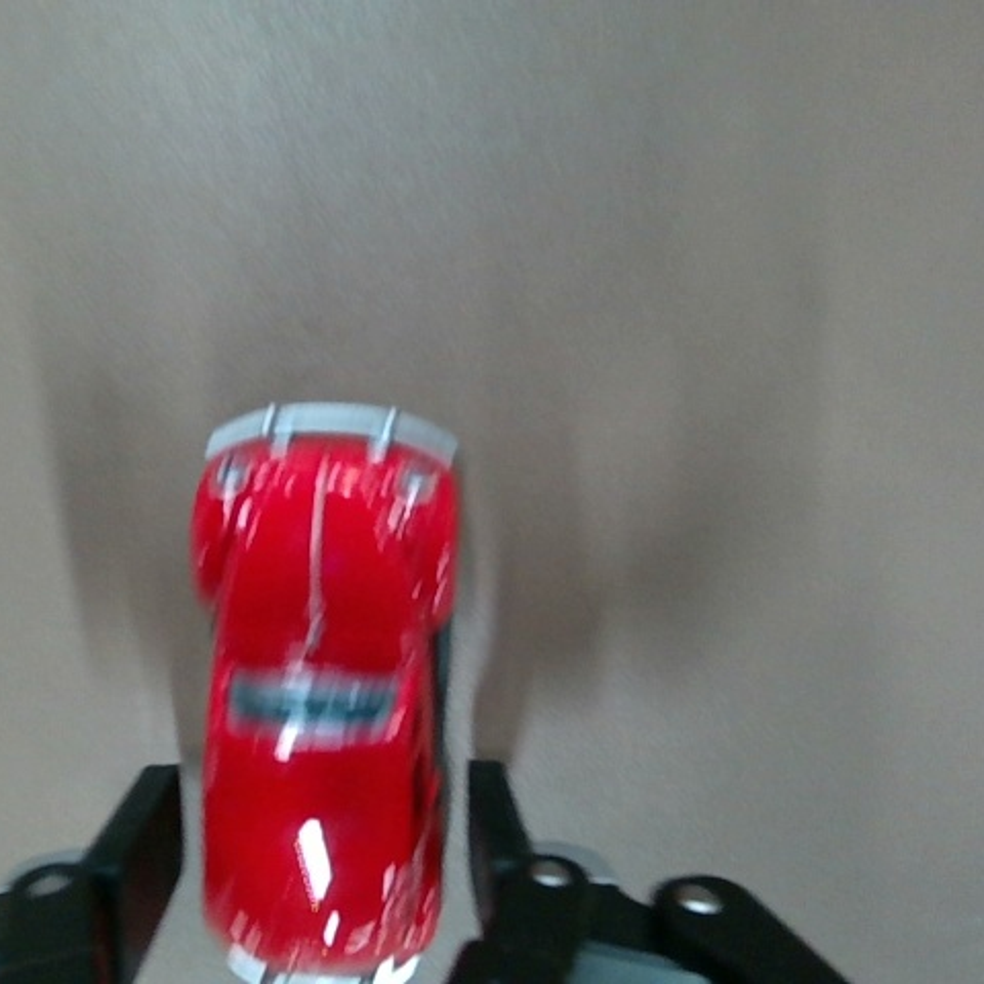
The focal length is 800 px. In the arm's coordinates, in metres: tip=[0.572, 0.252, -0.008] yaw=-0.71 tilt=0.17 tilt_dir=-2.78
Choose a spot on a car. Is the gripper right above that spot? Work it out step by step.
Car: pixel (322, 903)
Where the gripper would land: (325, 801)
Gap right in the image ~ 0.005 m
Gap up in the image ~ 0.010 m (measured in the arm's xy plane; from this camera angle, the point appears below the landing spot)
Image right, in the arm's axes = (cos(yaw), sin(yaw)) = (cos(-0.71), sin(-0.71)) = (0.758, -0.652)
Image up, in the arm's axes = (-sin(yaw), cos(yaw)) = (0.652, 0.758)
Move = gap right * image right + gap up * image up = 0.005 * (0.758, -0.652) + 0.010 * (0.652, 0.758) = (0.010, 0.004) m
Goal = tip + move = (0.572, 0.252) + (0.010, 0.004) = (0.582, 0.256) m
Length of the move = sqrt(0.010**2 + 0.004**2) = 0.011 m
Lined up (within 0.02 m)? 0.011 < 0.02, so yes
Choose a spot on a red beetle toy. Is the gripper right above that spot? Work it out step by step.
Red beetle toy: pixel (322, 718)
Where the gripper would land: (325, 801)
Gap right in the image ~ 0.006 m
Gap up in the image ~ 0.038 m
Image right, in the arm's axes = (cos(yaw), sin(yaw)) = (cos(-0.71), sin(-0.71)) = (0.758, -0.652)
Image up, in the arm's axes = (-sin(yaw), cos(yaw)) = (0.652, 0.758)
Move = gap right * image right + gap up * image up = 0.006 * (0.758, -0.652) + 0.038 * (0.652, 0.758) = (0.029, 0.025) m
Goal = tip + move = (0.572, 0.252) + (0.029, 0.025) = (0.601, 0.277) m
Length of the move = sqrt(0.029**2 + 0.025**2) = 0.038 m
Lined up (within 0.02 m)? 0.038 >= 0.02, so no
